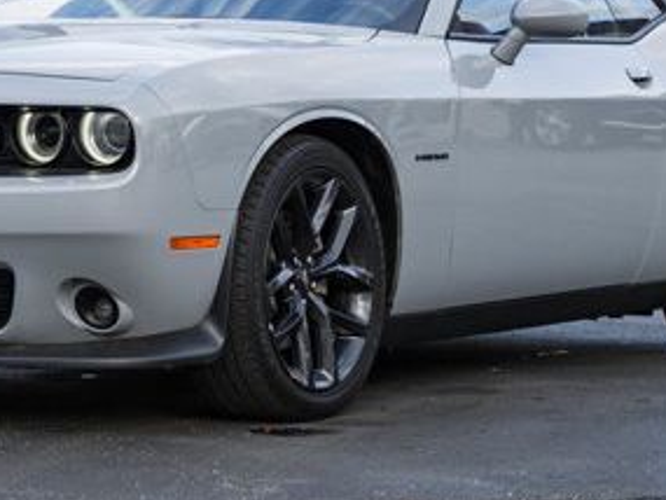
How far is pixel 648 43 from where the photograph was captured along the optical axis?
7738 millimetres

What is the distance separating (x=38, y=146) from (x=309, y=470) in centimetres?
100

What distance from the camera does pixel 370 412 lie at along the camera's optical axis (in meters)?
6.43

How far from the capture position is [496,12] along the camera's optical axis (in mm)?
7106

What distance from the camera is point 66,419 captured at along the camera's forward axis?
20.2 feet

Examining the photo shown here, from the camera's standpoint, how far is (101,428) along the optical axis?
6.00 meters

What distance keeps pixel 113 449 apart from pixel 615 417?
1.53 m

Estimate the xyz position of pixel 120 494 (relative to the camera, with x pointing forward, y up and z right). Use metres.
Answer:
(5.10, -0.52, -0.45)

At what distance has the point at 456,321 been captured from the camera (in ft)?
22.4

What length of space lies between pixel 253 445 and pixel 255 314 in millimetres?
338

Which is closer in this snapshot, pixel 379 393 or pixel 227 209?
pixel 227 209

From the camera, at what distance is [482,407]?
6609 millimetres

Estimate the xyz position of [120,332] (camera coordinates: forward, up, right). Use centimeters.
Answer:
(573, -20, -51)

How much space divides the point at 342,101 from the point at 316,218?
0.32 metres

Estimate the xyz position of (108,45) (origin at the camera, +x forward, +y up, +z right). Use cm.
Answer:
(612, 52, -58)

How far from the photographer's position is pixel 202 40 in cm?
621

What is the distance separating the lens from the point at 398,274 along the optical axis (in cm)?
648

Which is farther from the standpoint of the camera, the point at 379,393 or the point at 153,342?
the point at 379,393

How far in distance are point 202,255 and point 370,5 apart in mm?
1390

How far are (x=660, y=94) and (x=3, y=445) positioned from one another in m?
2.79
